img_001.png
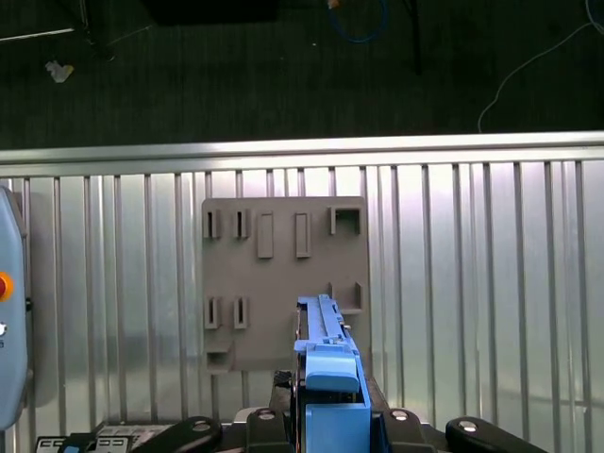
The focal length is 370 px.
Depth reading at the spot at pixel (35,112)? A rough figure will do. Somewhere near 51 inches.
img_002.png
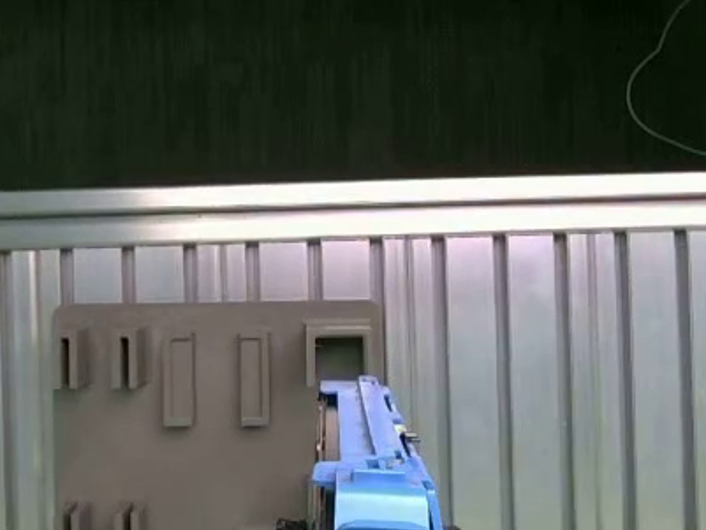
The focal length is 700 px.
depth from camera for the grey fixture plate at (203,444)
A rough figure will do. Somewhere near 17 inches.
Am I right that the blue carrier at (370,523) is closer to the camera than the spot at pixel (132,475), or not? yes
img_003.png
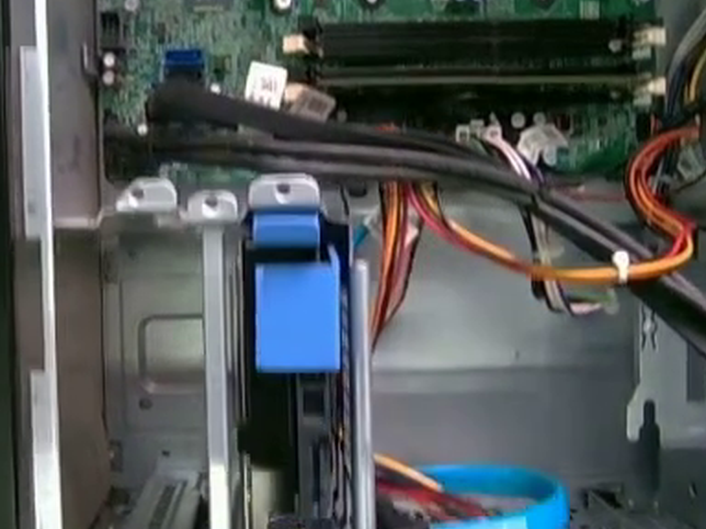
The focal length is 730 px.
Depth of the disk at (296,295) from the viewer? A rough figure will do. The camera is 7 inches from the disk at (296,295).
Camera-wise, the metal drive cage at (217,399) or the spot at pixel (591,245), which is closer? The metal drive cage at (217,399) sits closer.
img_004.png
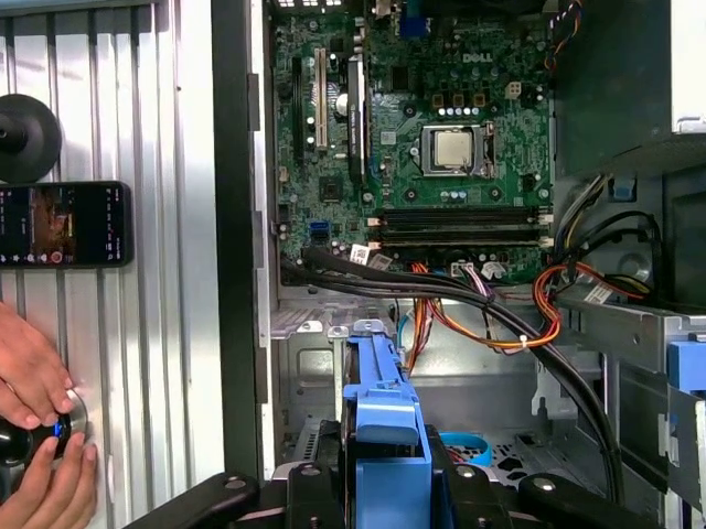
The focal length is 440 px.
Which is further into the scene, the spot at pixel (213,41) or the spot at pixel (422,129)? The spot at pixel (422,129) sits farther back.
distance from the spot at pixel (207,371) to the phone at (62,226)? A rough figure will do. My estimate is 7 inches.
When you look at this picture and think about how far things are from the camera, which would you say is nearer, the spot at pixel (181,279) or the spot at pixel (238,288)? The spot at pixel (238,288) is closer.
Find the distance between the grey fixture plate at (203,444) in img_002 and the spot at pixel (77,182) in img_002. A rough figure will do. Estimated: 37 inches.
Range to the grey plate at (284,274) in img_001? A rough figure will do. Maybe 18 inches.
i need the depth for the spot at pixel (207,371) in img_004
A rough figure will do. Looks like 16 inches.
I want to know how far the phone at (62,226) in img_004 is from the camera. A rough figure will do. It's about 16 inches away.
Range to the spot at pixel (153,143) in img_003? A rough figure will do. I'd estimate 10 inches.
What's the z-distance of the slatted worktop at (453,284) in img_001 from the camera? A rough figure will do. The camera is 19 inches from the slatted worktop at (453,284) in img_001.
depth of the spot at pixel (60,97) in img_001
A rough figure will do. Depth: 51 inches.
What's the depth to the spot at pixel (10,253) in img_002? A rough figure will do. It's roughly 17 inches from the lens.
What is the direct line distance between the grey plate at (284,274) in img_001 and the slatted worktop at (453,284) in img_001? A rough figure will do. ~9 inches
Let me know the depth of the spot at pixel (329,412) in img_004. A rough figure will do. Its depth is about 16 inches.
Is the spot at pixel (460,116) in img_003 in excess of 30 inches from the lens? no
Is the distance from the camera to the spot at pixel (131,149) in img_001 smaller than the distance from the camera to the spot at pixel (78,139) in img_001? yes
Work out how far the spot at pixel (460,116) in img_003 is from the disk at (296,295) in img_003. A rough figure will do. They're about 6 inches apart.
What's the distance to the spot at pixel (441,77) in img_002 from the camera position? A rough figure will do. The depth is 51 inches.
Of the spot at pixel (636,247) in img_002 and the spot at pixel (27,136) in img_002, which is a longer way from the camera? I'd go with the spot at pixel (27,136) in img_002.
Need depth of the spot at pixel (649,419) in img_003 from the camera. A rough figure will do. I'd say 12 inches.
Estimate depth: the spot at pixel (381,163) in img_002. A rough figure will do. 50 inches from the camera.
